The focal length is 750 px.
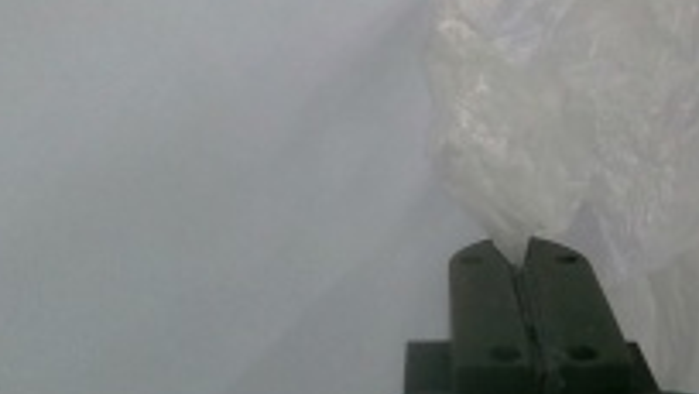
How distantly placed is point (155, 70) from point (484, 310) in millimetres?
108

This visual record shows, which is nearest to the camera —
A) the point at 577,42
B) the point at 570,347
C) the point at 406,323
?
the point at 570,347

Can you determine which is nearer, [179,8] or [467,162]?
[467,162]

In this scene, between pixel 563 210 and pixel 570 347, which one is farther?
pixel 563 210

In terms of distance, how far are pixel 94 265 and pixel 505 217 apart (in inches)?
3.11

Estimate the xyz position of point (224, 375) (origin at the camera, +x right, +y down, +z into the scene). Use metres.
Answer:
(-0.022, 0.032, 0.135)

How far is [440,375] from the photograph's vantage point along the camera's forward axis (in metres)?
0.086

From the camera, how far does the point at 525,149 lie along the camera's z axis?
0.148 m

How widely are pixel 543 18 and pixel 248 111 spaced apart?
6.8 centimetres

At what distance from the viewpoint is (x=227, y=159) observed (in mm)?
157

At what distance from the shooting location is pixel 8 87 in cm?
17.4

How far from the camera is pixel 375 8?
0.174 m

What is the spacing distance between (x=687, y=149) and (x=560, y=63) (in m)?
0.033

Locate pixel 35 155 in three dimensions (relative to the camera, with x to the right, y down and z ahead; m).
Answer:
(-0.064, -0.008, 0.163)

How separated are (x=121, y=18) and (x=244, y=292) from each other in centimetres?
7.7

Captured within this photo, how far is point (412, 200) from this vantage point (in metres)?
0.147

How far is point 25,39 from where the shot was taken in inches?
7.15

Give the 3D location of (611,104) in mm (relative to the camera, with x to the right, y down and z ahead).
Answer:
(57, -20, 157)

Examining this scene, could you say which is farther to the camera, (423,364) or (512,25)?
(512,25)

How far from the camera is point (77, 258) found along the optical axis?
0.150 m

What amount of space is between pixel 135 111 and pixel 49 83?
0.072 ft

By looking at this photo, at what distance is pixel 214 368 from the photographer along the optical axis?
0.445ft

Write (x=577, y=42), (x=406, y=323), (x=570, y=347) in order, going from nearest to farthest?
(x=570, y=347) < (x=406, y=323) < (x=577, y=42)
